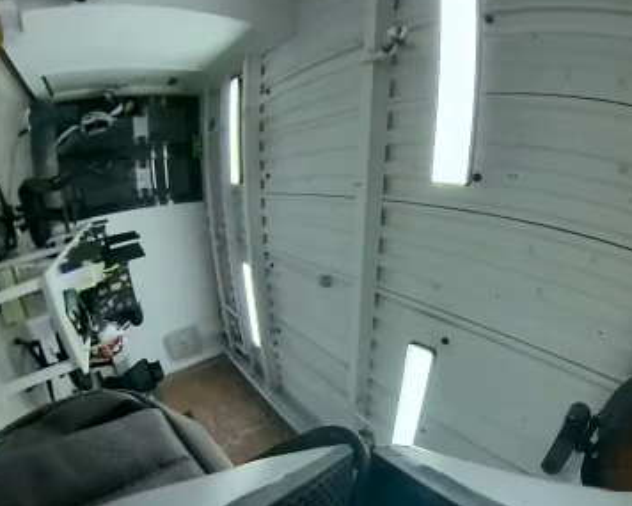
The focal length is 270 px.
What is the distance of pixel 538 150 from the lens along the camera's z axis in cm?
123.5

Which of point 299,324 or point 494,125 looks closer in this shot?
point 494,125

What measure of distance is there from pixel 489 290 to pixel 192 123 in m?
5.30

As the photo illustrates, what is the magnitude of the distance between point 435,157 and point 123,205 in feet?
15.94

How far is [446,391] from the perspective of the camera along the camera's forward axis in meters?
1.87

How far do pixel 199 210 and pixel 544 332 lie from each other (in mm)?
5279

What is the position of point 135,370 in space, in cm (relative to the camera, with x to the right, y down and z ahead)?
(-240.1, 138.2, 303.3)

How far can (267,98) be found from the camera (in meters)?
3.44

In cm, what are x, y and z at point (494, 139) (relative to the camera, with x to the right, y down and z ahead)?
(104.8, -75.3, 143.5)

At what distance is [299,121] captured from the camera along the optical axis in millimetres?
2962

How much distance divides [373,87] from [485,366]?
2.23 metres

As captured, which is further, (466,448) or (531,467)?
(466,448)

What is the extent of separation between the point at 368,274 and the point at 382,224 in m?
0.44

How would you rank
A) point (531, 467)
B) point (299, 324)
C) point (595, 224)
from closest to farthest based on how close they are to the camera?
point (595, 224) → point (531, 467) → point (299, 324)

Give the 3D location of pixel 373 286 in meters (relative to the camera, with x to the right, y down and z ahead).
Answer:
(0.508, 0.291, 2.338)

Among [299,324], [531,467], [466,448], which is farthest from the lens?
[299,324]

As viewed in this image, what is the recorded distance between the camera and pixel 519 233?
4.511ft

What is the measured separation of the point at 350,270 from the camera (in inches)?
103.17

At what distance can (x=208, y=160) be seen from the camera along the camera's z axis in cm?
448.2

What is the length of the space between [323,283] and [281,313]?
4.276 feet

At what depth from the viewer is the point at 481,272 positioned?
1590 mm

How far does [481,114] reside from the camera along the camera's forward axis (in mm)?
1472

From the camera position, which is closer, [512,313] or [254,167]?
[512,313]
